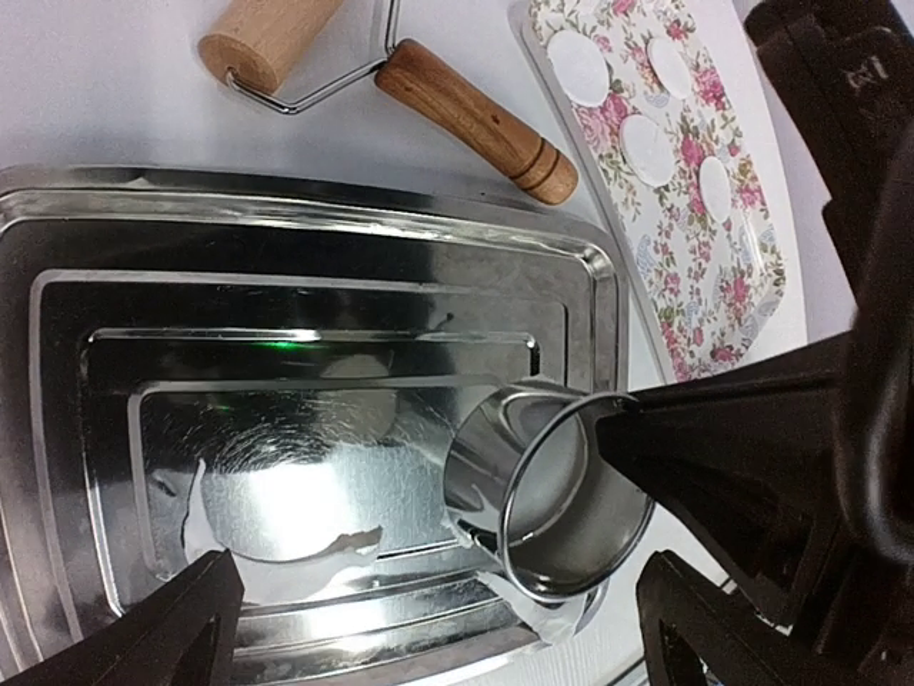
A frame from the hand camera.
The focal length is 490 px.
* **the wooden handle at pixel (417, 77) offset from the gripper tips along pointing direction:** 166 millimetres
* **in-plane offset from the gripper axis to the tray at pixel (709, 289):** Right by 203 millimetres, then down by 27 millimetres
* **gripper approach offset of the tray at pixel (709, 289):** 258 millimetres
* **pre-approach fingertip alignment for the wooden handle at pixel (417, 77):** Left by 13 millimetres, then up by 106 millimetres
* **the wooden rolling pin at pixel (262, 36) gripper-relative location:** Left by 72 millimetres, then up by 124 millimetres, then forward by 127 millimetres
